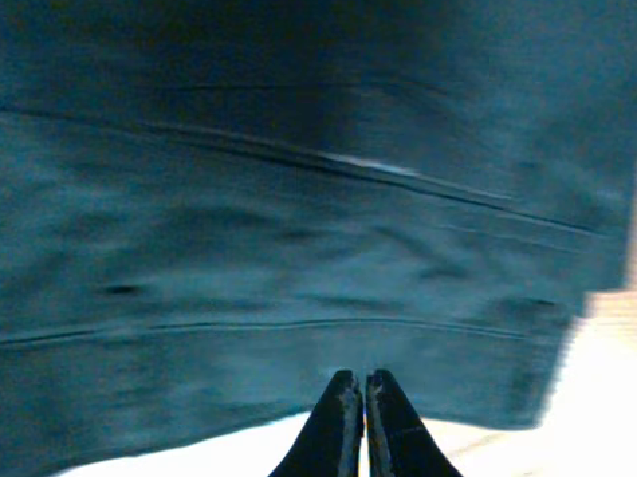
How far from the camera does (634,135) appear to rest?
0.210m

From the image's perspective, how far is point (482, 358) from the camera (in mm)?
217

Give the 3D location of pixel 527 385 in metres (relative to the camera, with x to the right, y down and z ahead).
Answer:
(0.118, 0.083, 0.233)

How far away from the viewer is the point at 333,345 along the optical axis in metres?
0.178

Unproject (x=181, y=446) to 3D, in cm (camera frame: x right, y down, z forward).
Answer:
(-5.1, 7.9, 16.9)

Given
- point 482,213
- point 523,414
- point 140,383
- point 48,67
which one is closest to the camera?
point 48,67

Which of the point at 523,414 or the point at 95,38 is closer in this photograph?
the point at 95,38

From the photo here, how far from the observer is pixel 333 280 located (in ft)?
0.565

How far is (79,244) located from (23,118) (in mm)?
39

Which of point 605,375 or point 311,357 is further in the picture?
point 605,375

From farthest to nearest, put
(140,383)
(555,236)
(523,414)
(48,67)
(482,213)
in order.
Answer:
(523,414)
(555,236)
(482,213)
(140,383)
(48,67)

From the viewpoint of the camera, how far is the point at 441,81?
0.168 metres

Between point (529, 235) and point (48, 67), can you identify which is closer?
point (48, 67)

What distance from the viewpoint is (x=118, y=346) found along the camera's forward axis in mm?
152

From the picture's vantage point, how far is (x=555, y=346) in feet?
0.762

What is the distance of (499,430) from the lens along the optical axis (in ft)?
0.780

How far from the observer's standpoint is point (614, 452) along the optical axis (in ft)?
0.894

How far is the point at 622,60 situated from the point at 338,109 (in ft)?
0.496

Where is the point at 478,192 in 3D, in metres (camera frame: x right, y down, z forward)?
(0.071, -0.021, 0.188)

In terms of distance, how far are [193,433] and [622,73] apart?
0.251 metres

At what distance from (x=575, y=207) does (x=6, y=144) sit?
0.769 feet

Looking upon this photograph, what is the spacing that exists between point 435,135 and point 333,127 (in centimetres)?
4.5

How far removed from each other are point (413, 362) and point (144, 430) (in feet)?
0.373
